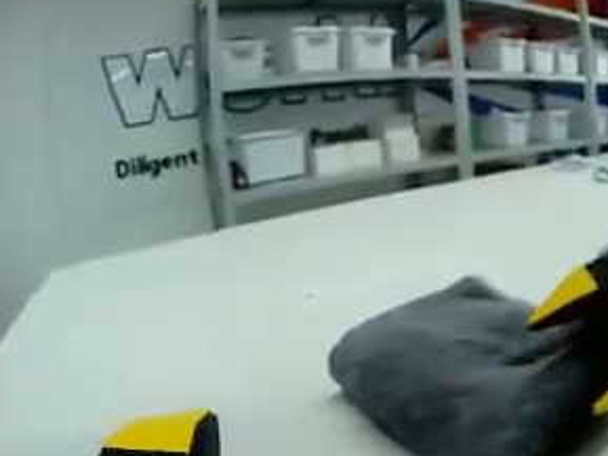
From the camera, how far is point (350, 110)? I'd say 306 centimetres.
Camera distance of point (285, 156)? Point (285, 156) sits about 255 centimetres away.
From point (116, 202), how far is point (249, 303)? It's about 226 centimetres.
Estimate the distance between the camera and point (64, 129). Estimated at 237 centimetres.
What's the distance from my viewpoint to point (495, 417)? It's roughly 22 centimetres from the lens.
nearer the camera? point (571, 251) or point (116, 202) Pretty sure it's point (571, 251).
please estimate depth for point (249, 303) Roughly 60 centimetres.
